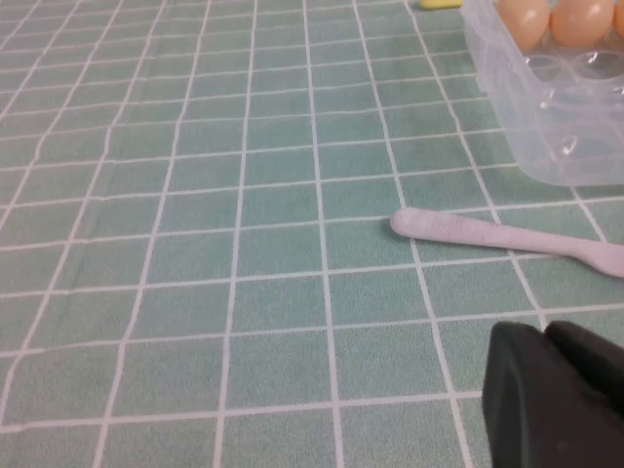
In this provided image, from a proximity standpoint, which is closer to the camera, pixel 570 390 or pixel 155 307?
pixel 570 390

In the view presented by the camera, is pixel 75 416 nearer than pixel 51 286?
Yes

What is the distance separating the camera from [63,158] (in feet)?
1.286

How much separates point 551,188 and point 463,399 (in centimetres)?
14.6

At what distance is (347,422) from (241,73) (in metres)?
0.321

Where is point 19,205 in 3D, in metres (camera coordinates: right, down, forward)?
(-0.175, -0.021, 0.356)

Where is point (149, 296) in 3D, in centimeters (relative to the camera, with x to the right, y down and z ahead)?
(-7.9, 2.8, 28.7)

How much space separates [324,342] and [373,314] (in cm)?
2.7

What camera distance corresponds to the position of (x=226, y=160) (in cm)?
37.4

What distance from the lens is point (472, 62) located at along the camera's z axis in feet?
1.462

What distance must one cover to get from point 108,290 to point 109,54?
0.981 ft

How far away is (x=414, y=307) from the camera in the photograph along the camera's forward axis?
267 mm

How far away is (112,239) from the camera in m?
0.324

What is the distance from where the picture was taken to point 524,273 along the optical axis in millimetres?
278

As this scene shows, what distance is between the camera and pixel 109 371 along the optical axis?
0.835ft

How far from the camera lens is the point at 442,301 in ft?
0.882

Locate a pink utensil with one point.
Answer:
(487, 235)
